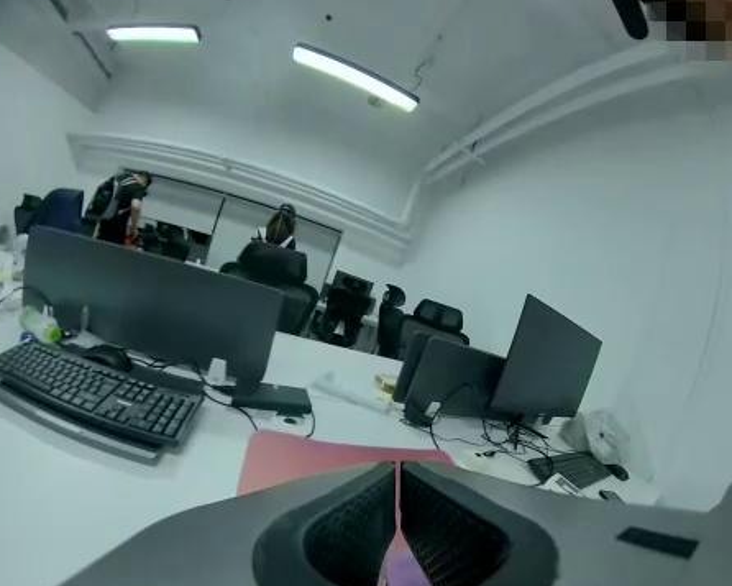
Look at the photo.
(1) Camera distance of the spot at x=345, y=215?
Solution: Looking through the camera, the spot at x=345, y=215 is about 134.8 inches away.
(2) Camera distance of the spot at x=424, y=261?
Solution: Looking through the camera, the spot at x=424, y=261 is about 125.4 inches away.
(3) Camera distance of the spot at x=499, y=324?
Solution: Looking through the camera, the spot at x=499, y=324 is about 66.5 inches away.
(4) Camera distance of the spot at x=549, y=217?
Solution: Looking through the camera, the spot at x=549, y=217 is about 60.9 inches away.
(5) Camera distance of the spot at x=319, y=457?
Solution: Looking through the camera, the spot at x=319, y=457 is about 15.4 inches away.
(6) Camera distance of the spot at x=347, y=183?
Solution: Looking through the camera, the spot at x=347, y=183 is about 124.1 inches away.
